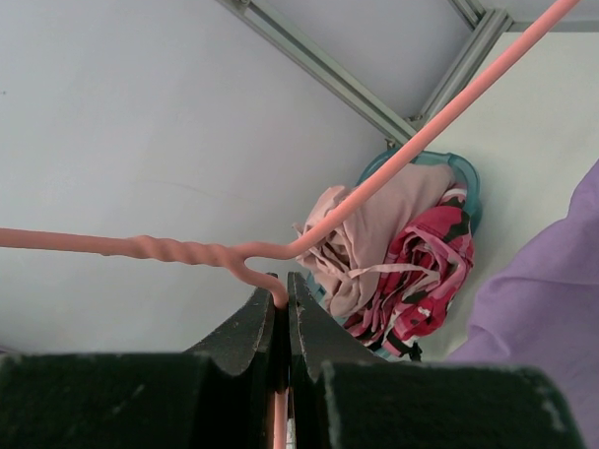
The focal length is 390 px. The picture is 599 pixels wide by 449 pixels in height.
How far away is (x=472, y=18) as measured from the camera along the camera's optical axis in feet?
2.559

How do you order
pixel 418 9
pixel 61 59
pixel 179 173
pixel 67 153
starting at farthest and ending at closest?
pixel 418 9
pixel 179 173
pixel 67 153
pixel 61 59

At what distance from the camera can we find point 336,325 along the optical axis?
9.2 centimetres

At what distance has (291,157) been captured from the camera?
2.428ft

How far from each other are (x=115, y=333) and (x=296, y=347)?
78.5cm

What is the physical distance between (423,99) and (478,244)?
0.371 m

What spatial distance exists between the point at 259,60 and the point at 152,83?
176 millimetres

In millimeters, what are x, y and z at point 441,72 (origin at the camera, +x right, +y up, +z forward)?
(303, 323, 820)

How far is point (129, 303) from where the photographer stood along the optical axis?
735 mm

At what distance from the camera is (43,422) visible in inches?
1.15

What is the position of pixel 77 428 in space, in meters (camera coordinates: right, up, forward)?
(-0.017, -0.016, 0.029)

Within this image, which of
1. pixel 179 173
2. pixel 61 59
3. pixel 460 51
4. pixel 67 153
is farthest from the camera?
pixel 460 51

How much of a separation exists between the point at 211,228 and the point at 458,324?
1.508 ft

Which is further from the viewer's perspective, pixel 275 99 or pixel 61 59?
pixel 275 99

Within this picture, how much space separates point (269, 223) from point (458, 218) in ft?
1.274

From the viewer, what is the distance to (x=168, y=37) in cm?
56.8

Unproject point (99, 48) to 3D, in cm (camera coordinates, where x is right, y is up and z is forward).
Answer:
(-28.5, 25.1, 54.2)

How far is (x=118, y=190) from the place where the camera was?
25.02 inches

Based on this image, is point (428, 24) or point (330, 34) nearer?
point (330, 34)

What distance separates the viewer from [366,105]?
71.5 cm

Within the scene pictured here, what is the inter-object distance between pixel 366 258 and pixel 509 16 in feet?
1.983

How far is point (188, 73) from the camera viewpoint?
60.0cm

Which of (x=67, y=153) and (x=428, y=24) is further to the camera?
(x=428, y=24)
